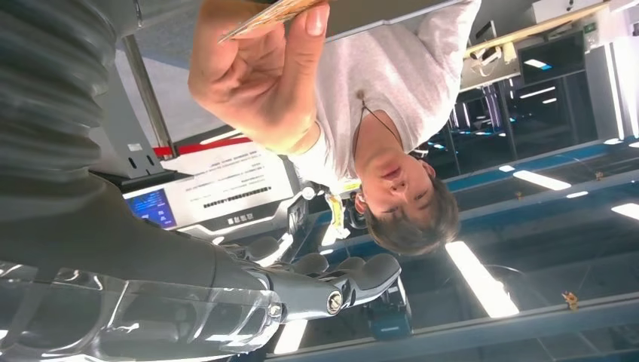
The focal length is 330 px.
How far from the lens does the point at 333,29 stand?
0.25 meters
